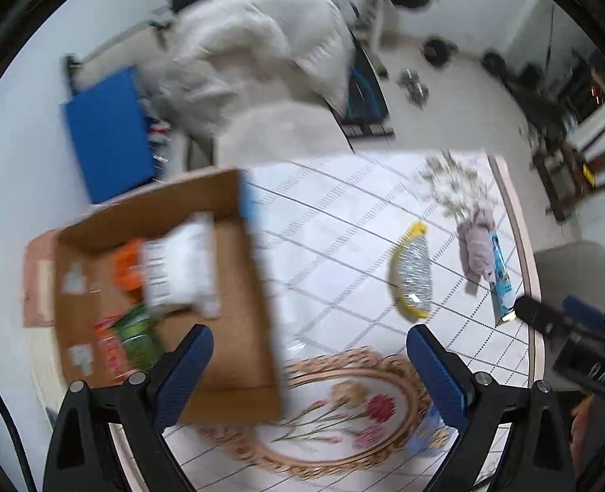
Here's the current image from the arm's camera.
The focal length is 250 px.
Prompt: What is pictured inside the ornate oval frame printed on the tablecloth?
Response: Flowers on green stems are pictured inside the oval frame.

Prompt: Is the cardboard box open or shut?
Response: The cardboard box is open, so the things inside it can be seen.

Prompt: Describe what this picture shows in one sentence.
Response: Black and blue robot grippers are over a table with a patterned cloth, which holds an open cardboard box with packets inside and a few small items beside it, with a cluttered room behind.

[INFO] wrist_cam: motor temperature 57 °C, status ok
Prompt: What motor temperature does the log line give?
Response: 57 °C

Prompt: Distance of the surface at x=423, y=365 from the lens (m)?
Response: 0.090

